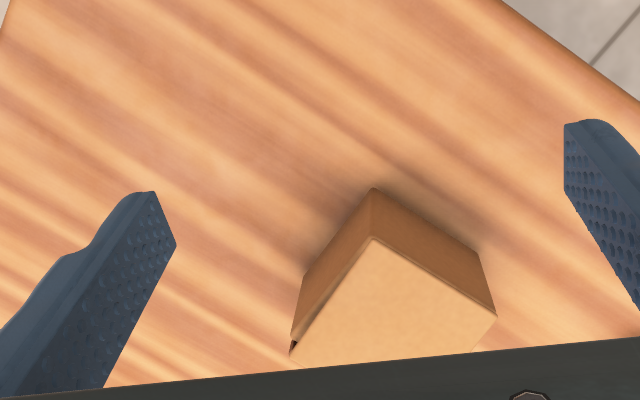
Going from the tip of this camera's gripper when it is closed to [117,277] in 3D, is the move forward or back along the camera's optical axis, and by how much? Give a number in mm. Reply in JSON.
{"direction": "back", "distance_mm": 22}

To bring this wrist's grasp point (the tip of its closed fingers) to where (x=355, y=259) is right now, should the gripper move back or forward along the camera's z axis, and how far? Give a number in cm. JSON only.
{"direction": "forward", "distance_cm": 15.8}

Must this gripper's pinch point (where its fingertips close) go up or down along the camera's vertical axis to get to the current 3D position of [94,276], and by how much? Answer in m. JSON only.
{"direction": "down", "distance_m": 0.020}

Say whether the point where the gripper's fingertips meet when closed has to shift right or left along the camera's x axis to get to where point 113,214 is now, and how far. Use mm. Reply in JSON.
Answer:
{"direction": "left", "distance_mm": 64}

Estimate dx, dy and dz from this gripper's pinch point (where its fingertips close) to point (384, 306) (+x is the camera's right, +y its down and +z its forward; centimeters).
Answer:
(2.7, 6.3, 15.7)

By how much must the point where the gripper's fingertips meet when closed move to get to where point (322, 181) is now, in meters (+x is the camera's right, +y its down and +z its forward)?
(-0.007, -0.010, 0.216)

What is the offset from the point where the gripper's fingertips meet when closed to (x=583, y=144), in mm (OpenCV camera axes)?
(52, -10, -26)

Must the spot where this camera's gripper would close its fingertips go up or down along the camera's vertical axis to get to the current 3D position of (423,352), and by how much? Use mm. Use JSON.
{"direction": "down", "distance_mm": 91}

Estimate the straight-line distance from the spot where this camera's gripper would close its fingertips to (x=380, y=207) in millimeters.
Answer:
191

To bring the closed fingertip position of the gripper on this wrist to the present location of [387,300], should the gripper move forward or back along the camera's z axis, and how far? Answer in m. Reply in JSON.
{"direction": "forward", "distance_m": 0.156}

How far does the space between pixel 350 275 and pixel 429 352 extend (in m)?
0.067

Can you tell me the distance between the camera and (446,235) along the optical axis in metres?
0.369

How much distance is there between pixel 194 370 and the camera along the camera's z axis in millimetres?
452

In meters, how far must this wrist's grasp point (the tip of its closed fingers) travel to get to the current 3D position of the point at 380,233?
0.162

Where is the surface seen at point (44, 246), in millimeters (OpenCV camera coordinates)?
(-207, 35, 413)

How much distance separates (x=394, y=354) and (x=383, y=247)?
0.218 feet

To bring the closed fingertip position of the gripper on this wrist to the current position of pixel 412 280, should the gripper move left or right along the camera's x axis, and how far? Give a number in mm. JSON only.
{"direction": "right", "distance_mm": 43}

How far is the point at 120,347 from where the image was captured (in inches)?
5.06

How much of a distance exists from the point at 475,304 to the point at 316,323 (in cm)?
9.1

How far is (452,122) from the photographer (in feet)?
1.123
